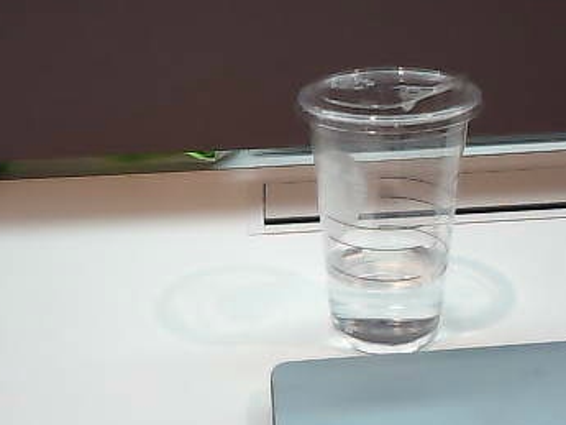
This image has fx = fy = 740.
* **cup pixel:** x=387, y=207
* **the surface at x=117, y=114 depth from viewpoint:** 68.3 cm
